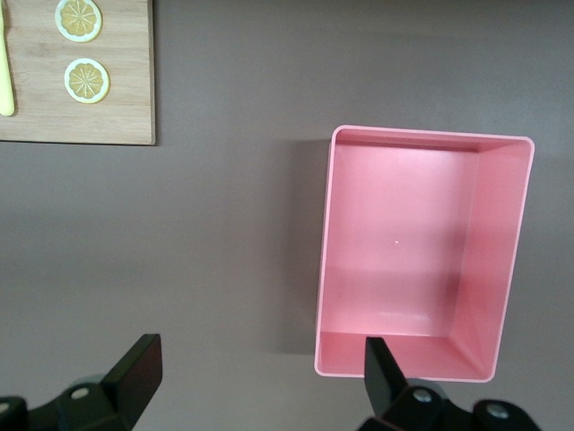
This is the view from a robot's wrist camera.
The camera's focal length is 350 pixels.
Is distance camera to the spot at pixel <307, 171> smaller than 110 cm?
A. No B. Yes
B. Yes
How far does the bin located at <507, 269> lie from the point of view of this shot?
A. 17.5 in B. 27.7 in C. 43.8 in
A. 17.5 in
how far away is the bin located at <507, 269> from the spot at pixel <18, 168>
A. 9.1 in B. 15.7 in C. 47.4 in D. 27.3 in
D. 27.3 in
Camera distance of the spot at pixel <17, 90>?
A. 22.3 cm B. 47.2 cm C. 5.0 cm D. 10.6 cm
B. 47.2 cm
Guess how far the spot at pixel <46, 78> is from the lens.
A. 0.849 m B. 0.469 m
B. 0.469 m
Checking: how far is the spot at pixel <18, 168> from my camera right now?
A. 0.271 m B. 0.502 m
B. 0.502 m
